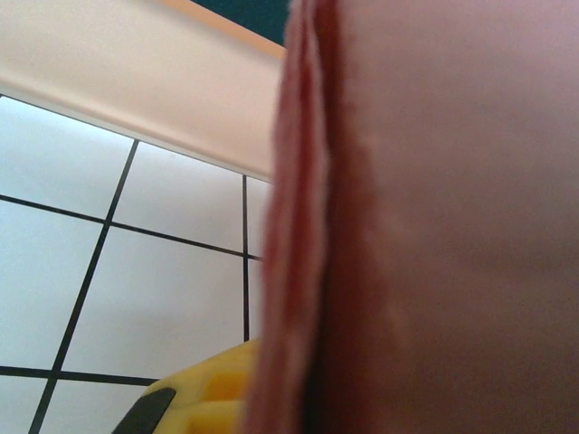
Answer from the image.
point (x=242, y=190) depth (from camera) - 33 centimetres.
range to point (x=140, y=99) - 32 centimetres.
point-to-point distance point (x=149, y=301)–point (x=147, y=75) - 20 centimetres.
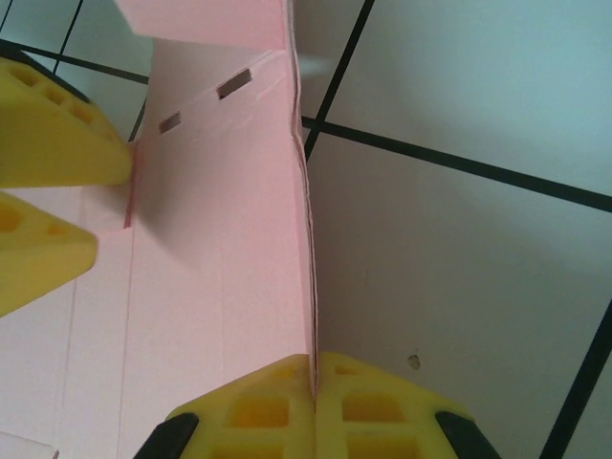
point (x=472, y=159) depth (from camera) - 11 centimetres.
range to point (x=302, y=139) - 14 centimetres.
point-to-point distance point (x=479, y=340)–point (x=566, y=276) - 3 centimetres.
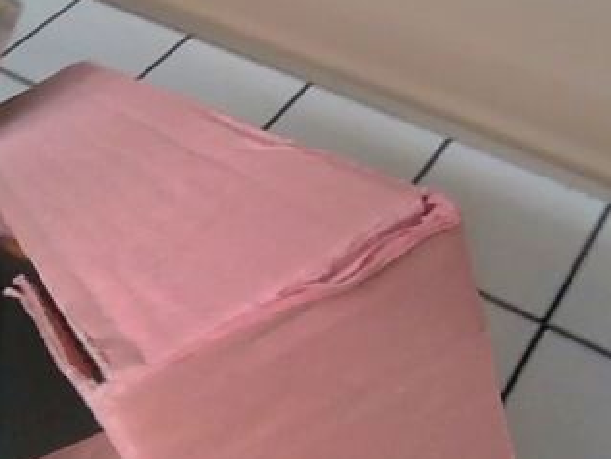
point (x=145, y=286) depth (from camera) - 9 centimetres.
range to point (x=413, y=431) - 9 centimetres.
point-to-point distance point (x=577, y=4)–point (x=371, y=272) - 39 centimetres.
